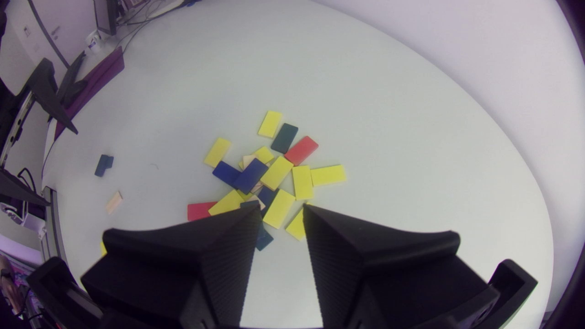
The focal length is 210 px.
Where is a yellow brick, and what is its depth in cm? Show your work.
Location: (279, 208)
Endpoints: (270, 225), (288, 192)
Size in pixels = √((288 - 270)² + (225 - 192)²) = 38 px
Actual size ≈ 4.2 cm
Distance = focal length × actual size / size in pixels = 210 × 4.2 / 38 = 23.2 cm
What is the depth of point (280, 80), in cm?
33.2
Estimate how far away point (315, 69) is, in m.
0.342
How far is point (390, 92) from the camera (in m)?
0.310
